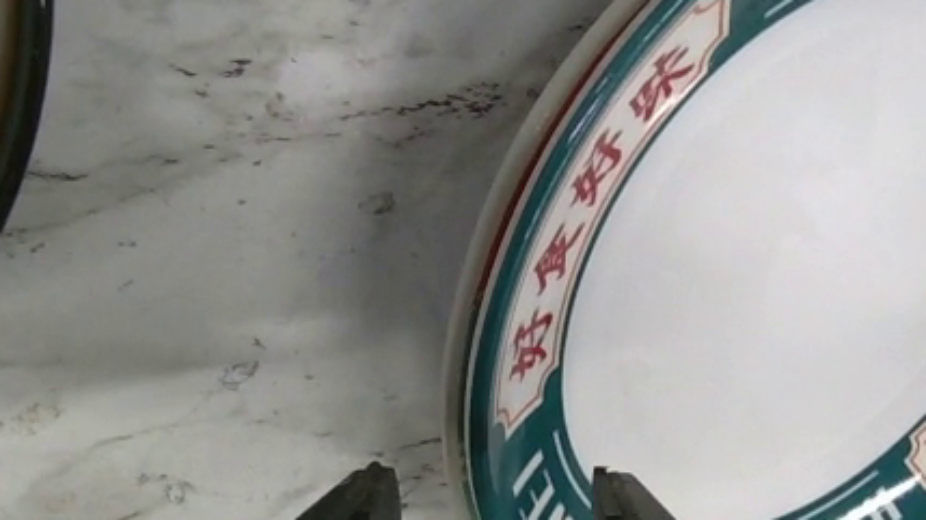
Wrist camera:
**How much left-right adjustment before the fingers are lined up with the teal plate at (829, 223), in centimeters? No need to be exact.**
Right: 8cm

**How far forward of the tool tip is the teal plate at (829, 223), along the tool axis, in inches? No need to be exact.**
3in

